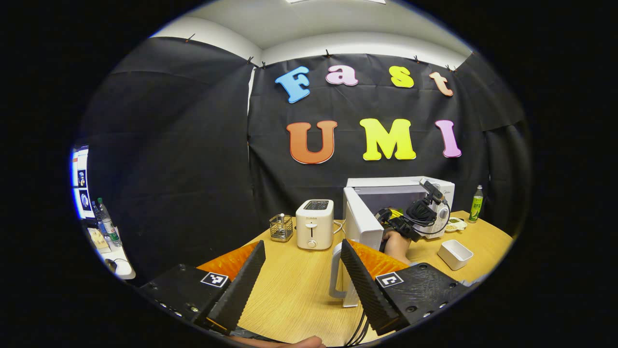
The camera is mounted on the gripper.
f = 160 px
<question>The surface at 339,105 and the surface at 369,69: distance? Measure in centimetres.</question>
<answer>approximately 41.9 cm</answer>
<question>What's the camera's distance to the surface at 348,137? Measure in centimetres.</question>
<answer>approximately 83.0 cm</answer>
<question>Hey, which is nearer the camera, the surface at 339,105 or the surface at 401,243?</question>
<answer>the surface at 401,243</answer>
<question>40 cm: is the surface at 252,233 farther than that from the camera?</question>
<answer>yes</answer>
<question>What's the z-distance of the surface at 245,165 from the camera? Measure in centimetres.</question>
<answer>approximately 89.3 cm</answer>
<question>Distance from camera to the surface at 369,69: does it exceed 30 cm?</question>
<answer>yes</answer>
